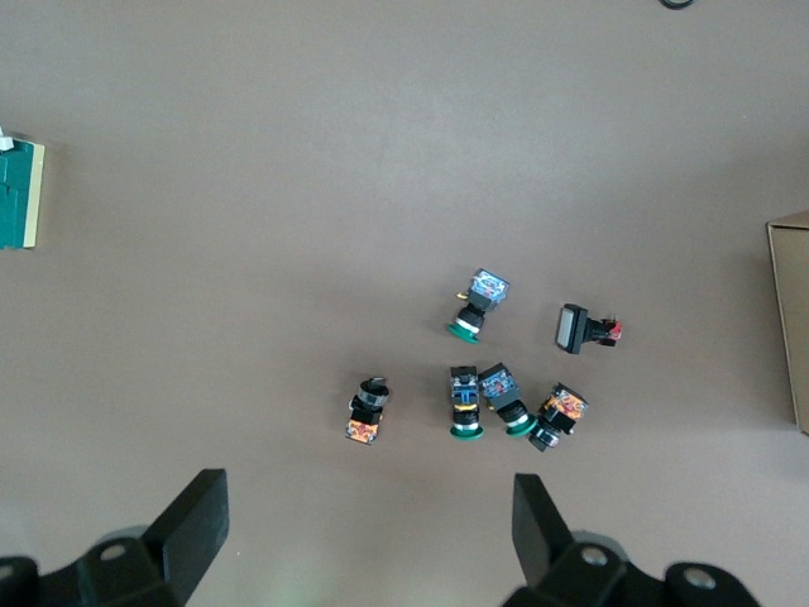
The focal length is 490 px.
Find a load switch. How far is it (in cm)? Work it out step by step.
Position in the image: (19, 196)
Edge pixels: (23, 139), (23, 248)
Span in pixels = 248 - 139 = 109 px
True span ≈ 12.3 cm
Depth = focal length * true span / span in pixels = 490 * 12.3 / 109 = 55.3 cm
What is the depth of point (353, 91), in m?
0.52
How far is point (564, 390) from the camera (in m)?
0.55
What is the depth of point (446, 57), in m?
0.51
